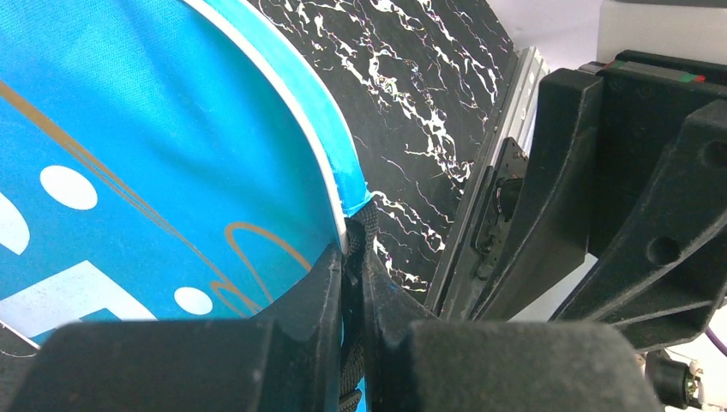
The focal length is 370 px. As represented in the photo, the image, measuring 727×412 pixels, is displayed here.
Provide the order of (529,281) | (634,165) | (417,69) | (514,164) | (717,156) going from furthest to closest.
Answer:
(514,164) → (417,69) → (529,281) → (634,165) → (717,156)

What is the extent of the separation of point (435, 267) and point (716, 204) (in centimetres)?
37.7

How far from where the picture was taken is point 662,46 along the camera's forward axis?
0.409 feet

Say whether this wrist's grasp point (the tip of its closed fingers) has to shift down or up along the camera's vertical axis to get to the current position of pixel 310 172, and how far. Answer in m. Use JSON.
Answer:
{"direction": "up", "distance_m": 0.031}

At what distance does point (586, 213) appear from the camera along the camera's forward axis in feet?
0.550

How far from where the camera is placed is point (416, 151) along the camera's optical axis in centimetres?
45.9

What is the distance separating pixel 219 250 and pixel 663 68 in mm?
181

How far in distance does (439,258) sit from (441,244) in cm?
1.9

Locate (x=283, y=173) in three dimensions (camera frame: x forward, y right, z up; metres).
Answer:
(0.135, -0.026, 0.013)

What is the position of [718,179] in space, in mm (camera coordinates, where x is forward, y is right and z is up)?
(103, 102, 8)

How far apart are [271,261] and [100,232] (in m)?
0.080

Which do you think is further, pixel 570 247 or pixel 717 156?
pixel 570 247

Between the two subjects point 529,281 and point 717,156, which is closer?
point 717,156

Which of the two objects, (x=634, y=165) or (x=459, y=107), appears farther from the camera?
(x=459, y=107)

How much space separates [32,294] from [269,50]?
0.605 ft

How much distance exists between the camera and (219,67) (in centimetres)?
11.8

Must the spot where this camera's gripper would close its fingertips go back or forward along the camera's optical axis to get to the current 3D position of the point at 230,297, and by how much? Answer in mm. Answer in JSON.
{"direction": "forward", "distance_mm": 30}

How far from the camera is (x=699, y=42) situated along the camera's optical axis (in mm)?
116

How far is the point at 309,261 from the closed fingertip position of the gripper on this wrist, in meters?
0.018

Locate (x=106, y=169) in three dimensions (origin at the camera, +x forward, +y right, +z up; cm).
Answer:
(15.0, -10.2, 1.7)

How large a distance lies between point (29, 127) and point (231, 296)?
0.106 metres

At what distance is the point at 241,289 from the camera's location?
17.5 centimetres

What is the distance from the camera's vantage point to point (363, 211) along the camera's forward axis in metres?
0.127

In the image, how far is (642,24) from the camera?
0.126 metres

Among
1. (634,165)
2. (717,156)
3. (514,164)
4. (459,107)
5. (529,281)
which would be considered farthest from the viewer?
(514,164)

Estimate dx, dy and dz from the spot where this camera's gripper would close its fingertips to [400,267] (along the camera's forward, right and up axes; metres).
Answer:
(0.289, 0.054, -0.050)

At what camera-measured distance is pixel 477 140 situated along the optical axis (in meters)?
0.539
